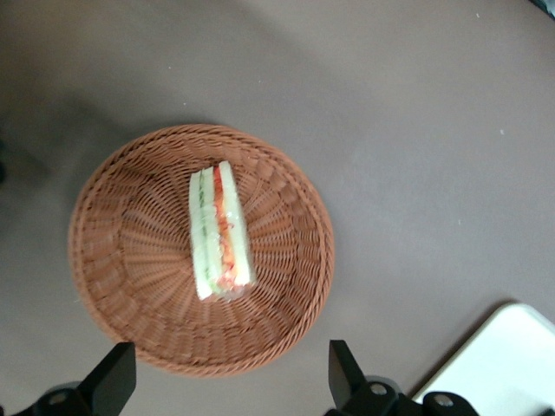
Compute the depth of pixel (101,291) in camera coordinates. A rough figure will do.
39 cm
distance camera pixel (153,282)
A rough figure will do.
42 cm
Which of pixel (396,256) or pixel (88,239) is the shorter distance from the camera?
Pixel (88,239)
Tell me if pixel (297,61) is nearer to the camera than 70 cm. Return a boolean.
True
Verify: pixel (234,359) has smaller depth from the camera than pixel (363,363). Return a boolean.
True
Quick check: how far is pixel (297,61) from pixel (363,363)? A rough figure will do.
40 cm
